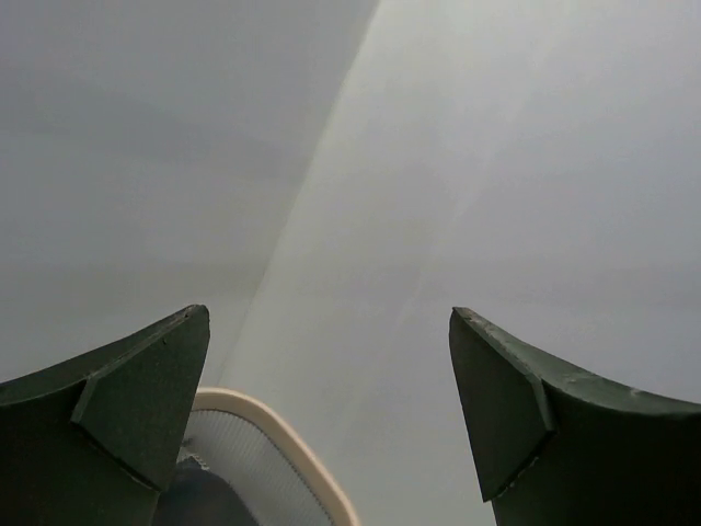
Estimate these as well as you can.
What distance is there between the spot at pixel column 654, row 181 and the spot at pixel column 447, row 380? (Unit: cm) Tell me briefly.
My estimate is 34.5 cm.
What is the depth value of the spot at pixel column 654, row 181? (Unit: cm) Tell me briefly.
It's 46.2 cm away.
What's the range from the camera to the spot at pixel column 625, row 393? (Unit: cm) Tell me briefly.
Approximately 7.5 cm.
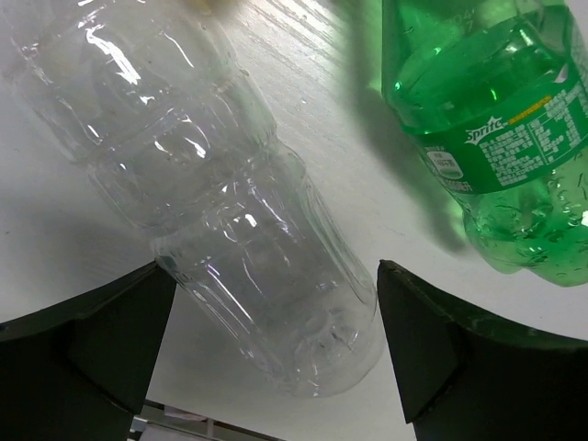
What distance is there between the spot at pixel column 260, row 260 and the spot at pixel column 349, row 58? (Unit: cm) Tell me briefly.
My estimate is 9.6 cm.
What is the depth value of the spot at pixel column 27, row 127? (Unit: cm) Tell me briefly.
It's 14.2 cm away.
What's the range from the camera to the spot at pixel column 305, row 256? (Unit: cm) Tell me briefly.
Approximately 17.3 cm.
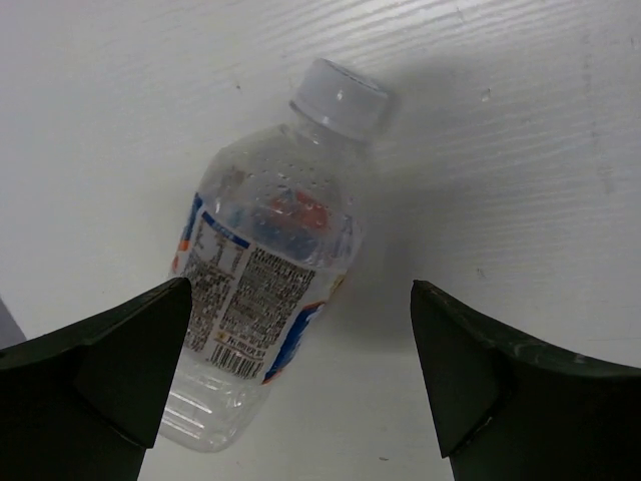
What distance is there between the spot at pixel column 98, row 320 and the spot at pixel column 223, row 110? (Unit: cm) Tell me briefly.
My estimate is 11.7 cm.
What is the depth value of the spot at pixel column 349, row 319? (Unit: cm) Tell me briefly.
It's 21.9 cm away.
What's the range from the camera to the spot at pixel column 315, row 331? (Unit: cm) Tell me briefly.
Approximately 22.8 cm.
